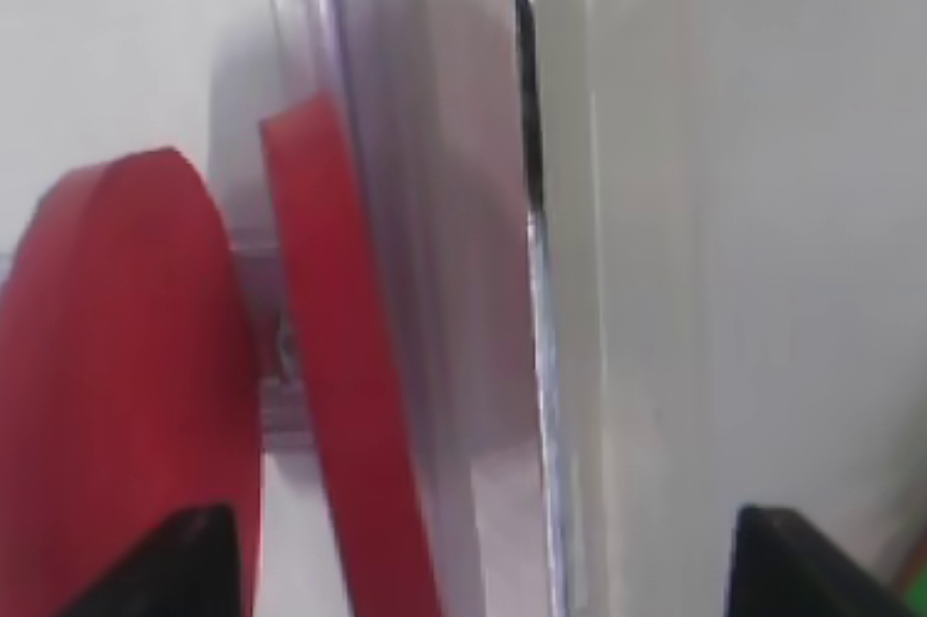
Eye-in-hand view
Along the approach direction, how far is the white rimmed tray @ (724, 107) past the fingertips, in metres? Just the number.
0.075

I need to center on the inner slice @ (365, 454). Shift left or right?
left

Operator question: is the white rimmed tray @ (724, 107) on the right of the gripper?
yes

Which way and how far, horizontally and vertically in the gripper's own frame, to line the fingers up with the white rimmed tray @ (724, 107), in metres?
0.036 to the right, 0.027 up

